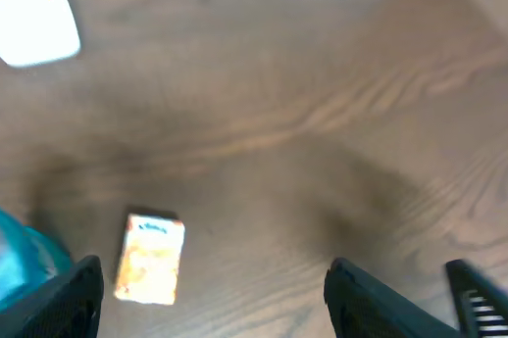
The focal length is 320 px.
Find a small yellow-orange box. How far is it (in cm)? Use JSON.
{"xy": [150, 258], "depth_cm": 28.6}
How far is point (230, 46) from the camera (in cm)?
44.9
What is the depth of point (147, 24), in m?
0.438
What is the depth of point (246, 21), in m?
0.476
